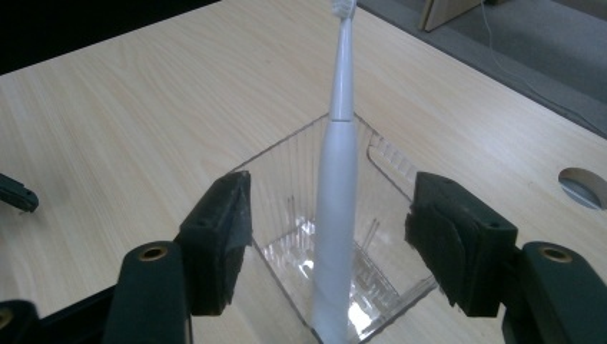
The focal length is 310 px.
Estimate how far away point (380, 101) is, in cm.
37.0
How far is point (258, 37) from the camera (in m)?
0.446
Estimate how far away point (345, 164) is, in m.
0.181
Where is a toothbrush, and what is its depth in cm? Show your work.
Location: (338, 169)
Edge pixels: (319, 170), (356, 172)
Size in the image = √((356 - 319)² + (172 - 170)²) = 37 px
Real size ≈ 2.2 cm
Distance = focal length × real size / size in the image = 310 × 2.2 / 37 = 18.4 cm
